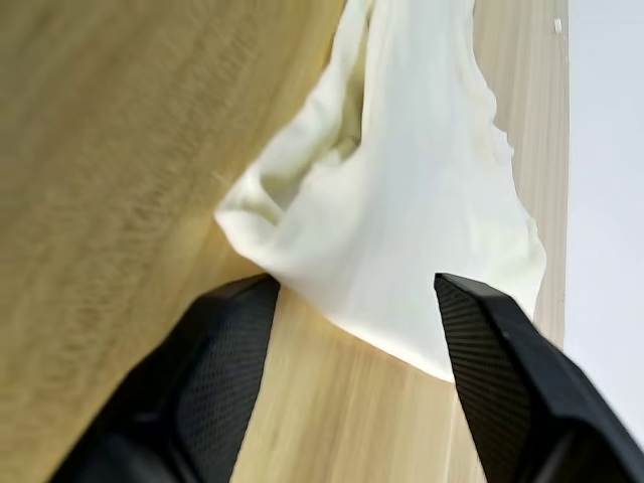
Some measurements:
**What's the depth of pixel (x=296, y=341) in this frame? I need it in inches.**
4.6 in

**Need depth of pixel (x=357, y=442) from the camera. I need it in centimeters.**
14.2 cm

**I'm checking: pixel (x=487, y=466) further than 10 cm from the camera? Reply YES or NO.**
NO

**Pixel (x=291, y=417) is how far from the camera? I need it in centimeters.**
11.5 cm

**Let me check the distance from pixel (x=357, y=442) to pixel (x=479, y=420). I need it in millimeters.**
90 mm

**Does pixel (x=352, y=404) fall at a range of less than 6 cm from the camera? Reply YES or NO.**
NO

